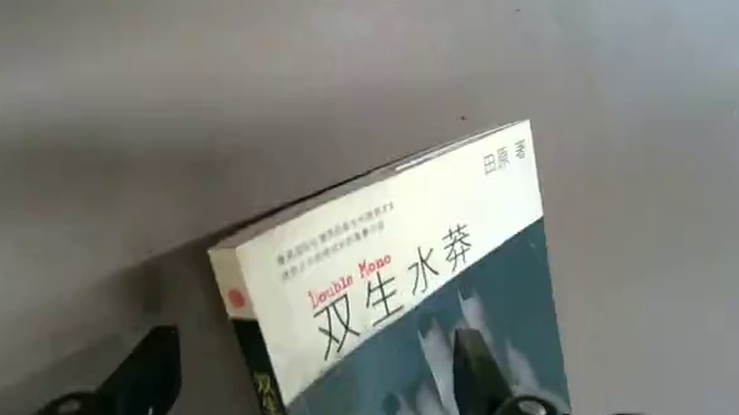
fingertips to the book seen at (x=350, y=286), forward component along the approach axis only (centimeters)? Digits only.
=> 0.9
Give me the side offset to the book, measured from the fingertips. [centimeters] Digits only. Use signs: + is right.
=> 1.0
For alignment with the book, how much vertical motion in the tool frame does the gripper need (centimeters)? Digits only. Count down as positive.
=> -1.4
